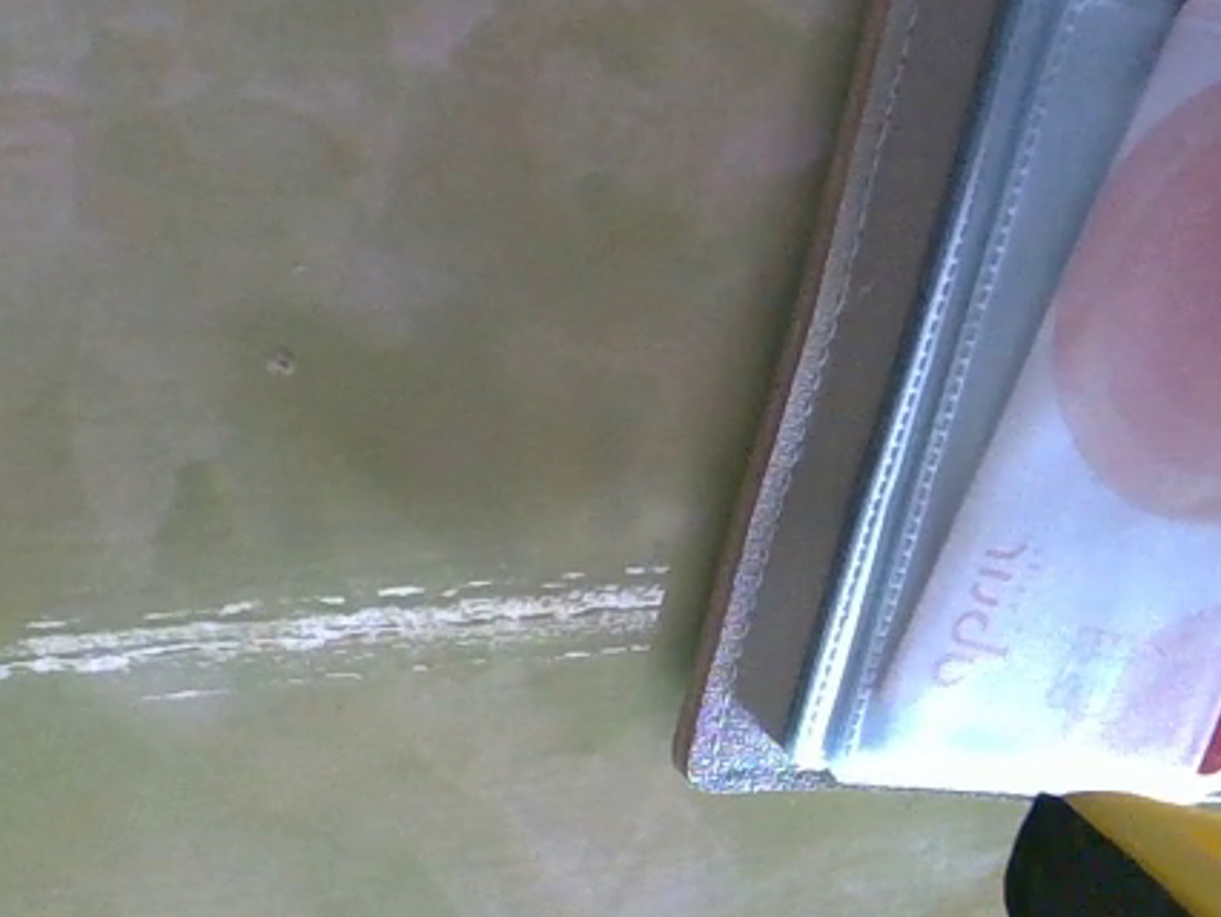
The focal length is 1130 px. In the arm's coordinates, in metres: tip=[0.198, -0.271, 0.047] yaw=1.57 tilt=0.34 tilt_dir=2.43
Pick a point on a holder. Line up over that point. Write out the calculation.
Holder: pixel (861, 310)
Spot straight below the gripper: (403, 609)
Offset right in the picture ~ 0.049 m
Offset up in the picture ~ 0.034 m
Picture right, in the arm's axes = (cos(yaw), sin(yaw)) = (cos(1.57), sin(1.57)) = (0.001, 1.000)
Picture up, in the arm's axes = (-sin(yaw), cos(yaw)) = (-1.000, 0.001)
Move = offset right * picture right + offset up * picture up = 0.049 * (0.001, 1.000) + 0.034 * (-1.000, 0.001) = (-0.034, 0.049) m
Target = tip + move = (0.198, -0.271) + (-0.034, 0.049) = (0.164, -0.222) m
Length of the move = sqrt((-0.034)**2 + 0.049**2) = 0.060 m
Already lined up (within 0.02 m)? 0.060 >= 0.02, so no
